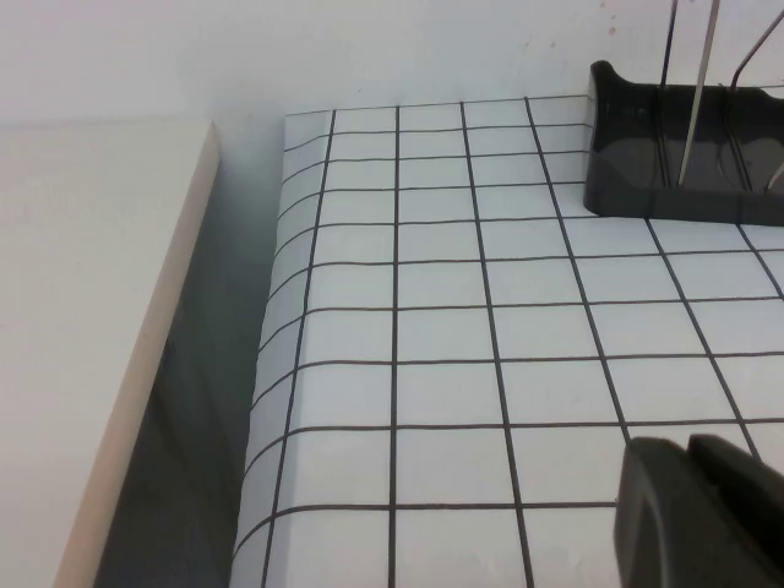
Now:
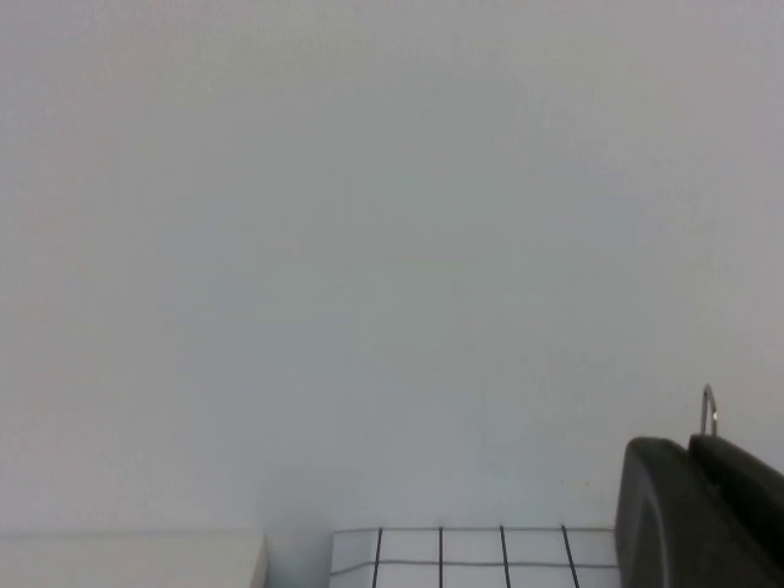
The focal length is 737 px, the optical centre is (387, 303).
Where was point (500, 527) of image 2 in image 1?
[460, 102]
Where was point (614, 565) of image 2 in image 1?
[578, 123]
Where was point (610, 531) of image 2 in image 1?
[576, 96]
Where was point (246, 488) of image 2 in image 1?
[183, 65]
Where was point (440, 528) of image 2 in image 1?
[397, 106]
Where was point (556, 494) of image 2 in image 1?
[520, 57]
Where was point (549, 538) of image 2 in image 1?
[510, 107]
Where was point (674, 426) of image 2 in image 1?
out of view
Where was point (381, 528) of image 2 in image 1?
[335, 110]
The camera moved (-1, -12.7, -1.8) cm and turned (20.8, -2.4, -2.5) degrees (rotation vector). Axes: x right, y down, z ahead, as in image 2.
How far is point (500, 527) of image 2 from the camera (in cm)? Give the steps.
Match in image 1: (460, 102)
Lens distortion: small
Corrected for the turn = (460, 102) rotated by (-20.8, 2.4, 2.5) degrees = (492, 378)
Disparity in y = 378 - 527 = -149 px
Pixels from centre = 378 - 303 = 75 px
Depth = (focal length * move down - pixels from centre * move ahead) / disparity = (737 * (-12.7) - 75 * (-1.8)) / (-149) = (-9359.9 - (-135)) / (-149) = -9224.9 / (-149) = 61.9 cm
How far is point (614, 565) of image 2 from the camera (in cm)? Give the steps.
Match in image 1: (578, 123)
Lens distortion: small
Corrected for the turn = (578, 123) rotated by (-20.8, 2.4, 2.5) degrees = (609, 403)
Disparity in y = 403 - 565 = -162 px
Pixels from centre = 403 - 303 = 100 px
Depth = (focal length * move down - pixels from centre * move ahead) / disparity = (737 * (-12.7) - 100 * (-1.8)) / (-162) = (-9359.9 - (-180)) / (-162) = -9179.9 / (-162) = 56.7 cm
